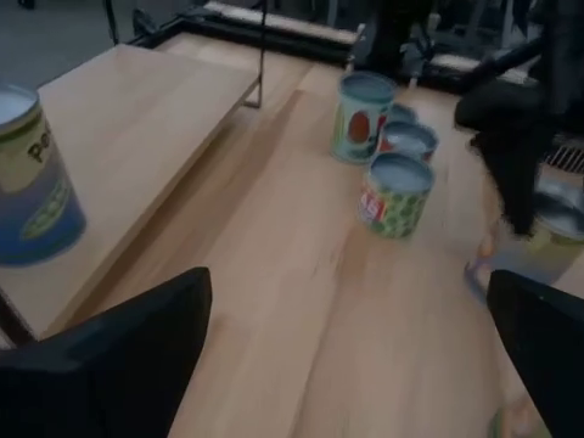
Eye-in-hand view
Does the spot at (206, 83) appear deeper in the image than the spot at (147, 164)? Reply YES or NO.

YES

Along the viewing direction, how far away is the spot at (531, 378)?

Along the camera's viewing axis, the spot at (531, 378) is 3.4 in out.

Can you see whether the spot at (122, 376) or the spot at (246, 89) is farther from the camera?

Between the spot at (122, 376) and the spot at (246, 89), the more distant from the lens is the spot at (246, 89).

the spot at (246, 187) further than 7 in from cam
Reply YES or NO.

YES

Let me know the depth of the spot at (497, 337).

Looking through the camera, the spot at (497, 337) is about 12.1 in away.

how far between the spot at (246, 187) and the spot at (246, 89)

A string stretched from the spot at (246, 187) to the spot at (246, 89) would measure 5.6 in.

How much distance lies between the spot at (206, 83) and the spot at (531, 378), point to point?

In the real scene, the spot at (206, 83) and the spot at (531, 378) are separated by 18.8 in, point to point.

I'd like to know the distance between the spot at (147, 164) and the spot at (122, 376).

The Euclidean distance from the spot at (147, 164) to the spot at (122, 376) measures 12.5 in.

